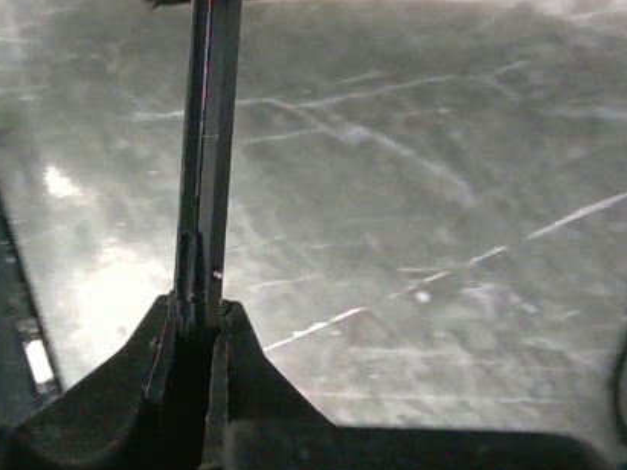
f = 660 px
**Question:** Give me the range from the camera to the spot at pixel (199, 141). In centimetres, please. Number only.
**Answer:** 12.1

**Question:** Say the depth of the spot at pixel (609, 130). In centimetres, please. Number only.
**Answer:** 45.7

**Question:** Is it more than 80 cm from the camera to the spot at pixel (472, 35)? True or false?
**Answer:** false

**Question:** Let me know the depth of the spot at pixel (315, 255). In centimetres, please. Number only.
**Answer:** 46.0

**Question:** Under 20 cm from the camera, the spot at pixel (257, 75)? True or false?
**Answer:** false

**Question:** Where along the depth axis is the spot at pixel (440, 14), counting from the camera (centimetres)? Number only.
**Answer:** 48.1

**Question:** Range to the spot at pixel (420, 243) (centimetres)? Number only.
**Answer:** 45.5

